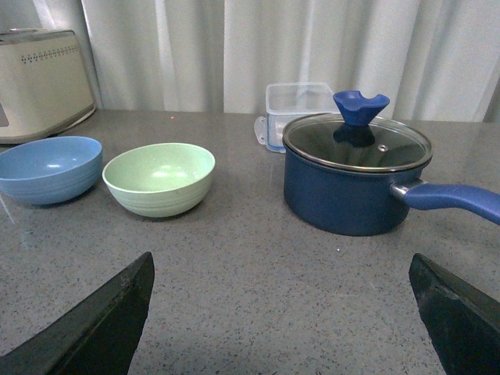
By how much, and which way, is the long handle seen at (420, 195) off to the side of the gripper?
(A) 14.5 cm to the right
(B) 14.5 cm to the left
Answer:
A
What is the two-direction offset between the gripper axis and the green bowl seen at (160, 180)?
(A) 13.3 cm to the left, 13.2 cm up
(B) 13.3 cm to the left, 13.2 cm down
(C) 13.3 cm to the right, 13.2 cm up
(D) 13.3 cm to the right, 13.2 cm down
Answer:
B
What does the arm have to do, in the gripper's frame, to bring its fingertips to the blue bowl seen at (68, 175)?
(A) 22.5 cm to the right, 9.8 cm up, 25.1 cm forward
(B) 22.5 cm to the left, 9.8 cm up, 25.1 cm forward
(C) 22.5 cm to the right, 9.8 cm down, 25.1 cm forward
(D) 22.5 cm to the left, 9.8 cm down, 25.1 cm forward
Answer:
D
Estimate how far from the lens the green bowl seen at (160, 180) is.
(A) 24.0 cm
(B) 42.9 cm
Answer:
B
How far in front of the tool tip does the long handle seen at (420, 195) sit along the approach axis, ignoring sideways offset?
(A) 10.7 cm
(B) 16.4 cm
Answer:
B
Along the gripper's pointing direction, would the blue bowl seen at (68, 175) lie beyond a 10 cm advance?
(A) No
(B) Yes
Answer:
B
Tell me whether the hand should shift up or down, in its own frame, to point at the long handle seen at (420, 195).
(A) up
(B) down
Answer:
B
